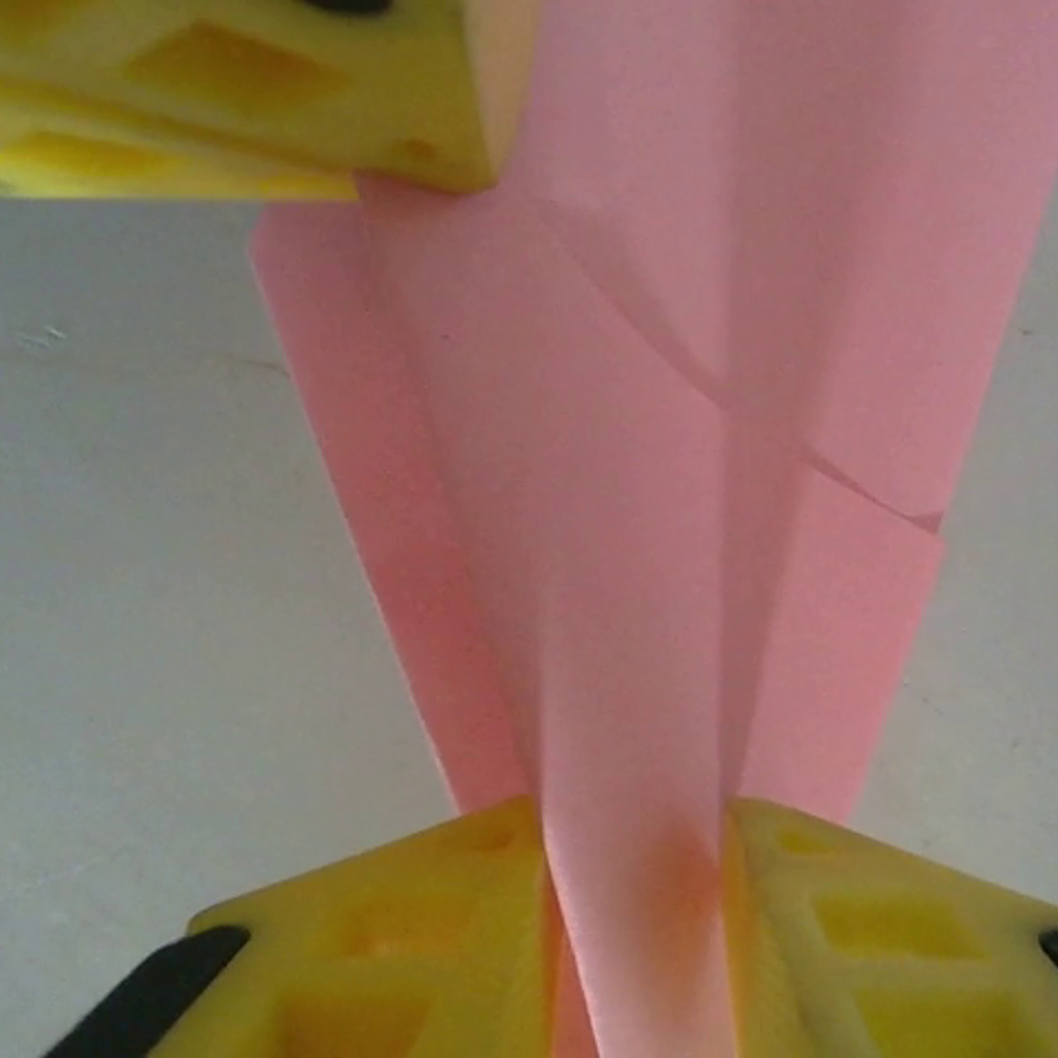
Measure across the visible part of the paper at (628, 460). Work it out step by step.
Physical size ≈ 9.0 cm
Opposite edges: (289, 358), (937, 554)
Apparent size = √((937 − 289)² + (554 − 358)²) = 677 px
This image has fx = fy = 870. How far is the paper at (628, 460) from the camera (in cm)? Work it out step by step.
Distance = focal length × physical size / apparent size = 870 × 9.0 / 677 = 11.6 cm
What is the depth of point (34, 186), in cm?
6.3
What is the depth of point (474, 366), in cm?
10.4
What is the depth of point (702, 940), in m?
0.10
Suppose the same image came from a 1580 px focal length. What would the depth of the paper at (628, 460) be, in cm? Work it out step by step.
Distance = focal length × physical size / apparent size = 1580 × 9.0 / 677 = 21.0 cm
